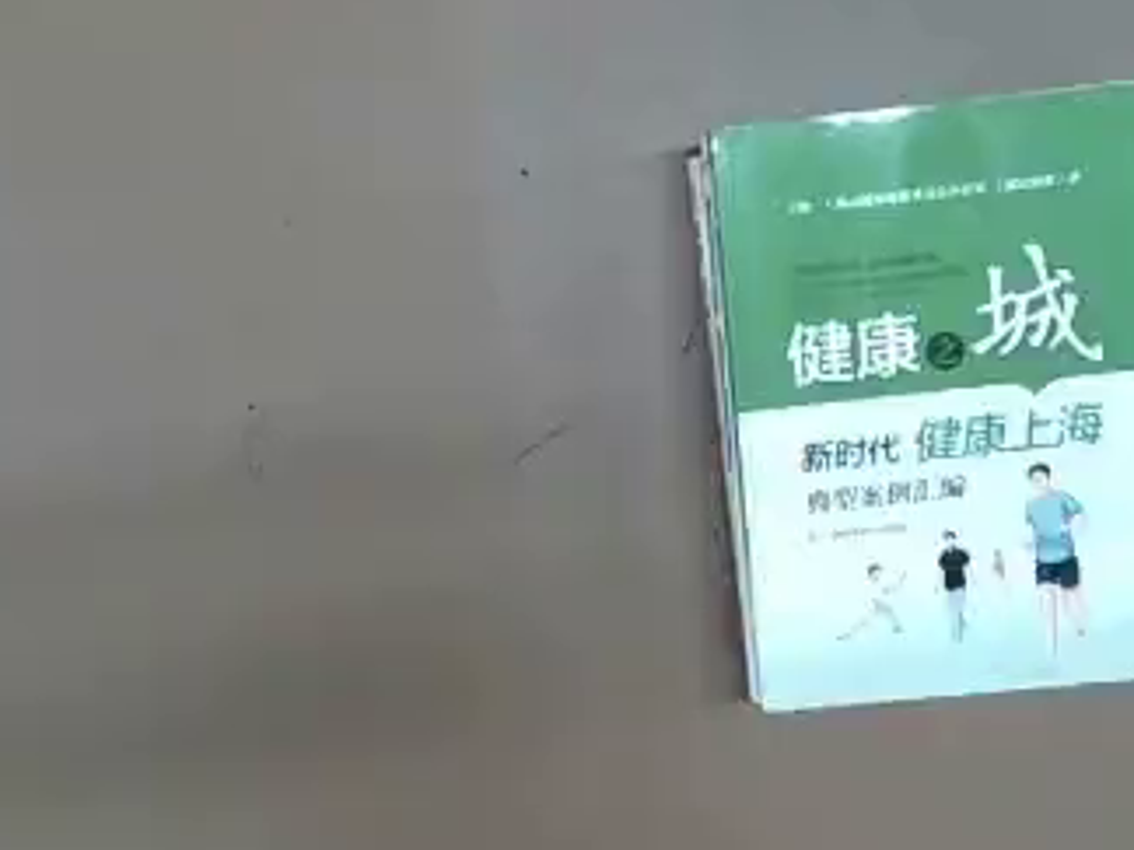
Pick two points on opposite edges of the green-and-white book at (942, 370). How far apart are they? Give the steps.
Physical span ≈ 23.7 cm
Edge pixels: (919, 105), (970, 690)
Apparent span = √((970 - 919)² + (690 - 105)²) = 587 px
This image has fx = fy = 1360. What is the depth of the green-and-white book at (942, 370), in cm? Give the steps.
Depth = focal length · physical span / apparent span = 1360 · 23.7 / 587 = 54.9 cm
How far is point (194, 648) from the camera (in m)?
0.607
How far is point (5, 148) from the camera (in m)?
0.578
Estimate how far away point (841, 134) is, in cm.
52.7
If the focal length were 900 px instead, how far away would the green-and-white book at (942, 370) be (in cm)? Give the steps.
Depth = focal length · physical span / apparent span = 900 · 23.7 / 587 = 36.3 cm
